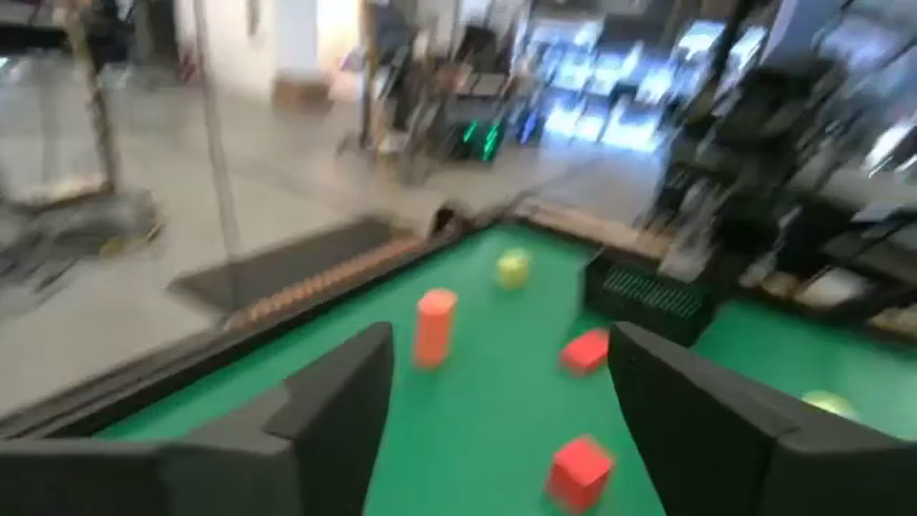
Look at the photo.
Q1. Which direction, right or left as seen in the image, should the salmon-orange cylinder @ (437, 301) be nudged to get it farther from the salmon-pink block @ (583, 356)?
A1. left

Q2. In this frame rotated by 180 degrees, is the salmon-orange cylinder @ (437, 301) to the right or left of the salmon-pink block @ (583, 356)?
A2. right

